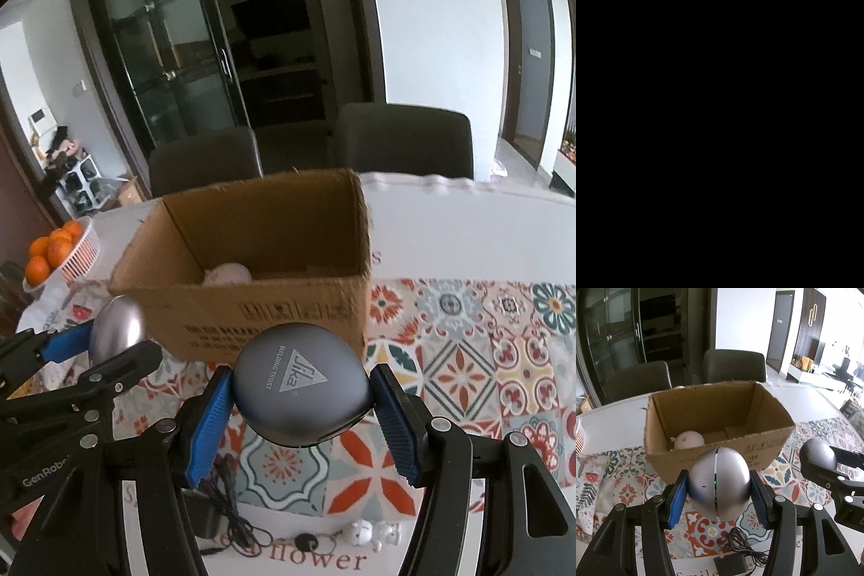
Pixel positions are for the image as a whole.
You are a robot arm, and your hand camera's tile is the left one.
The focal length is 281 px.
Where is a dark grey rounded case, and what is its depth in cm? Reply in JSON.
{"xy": [300, 390], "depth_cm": 9.7}
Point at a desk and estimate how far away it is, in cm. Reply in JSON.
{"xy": [479, 240], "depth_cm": 37.8}
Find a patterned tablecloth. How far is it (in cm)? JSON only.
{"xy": [525, 349], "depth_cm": 25.8}
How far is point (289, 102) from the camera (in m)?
2.617
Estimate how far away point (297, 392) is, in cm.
9.7
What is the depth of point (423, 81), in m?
0.892
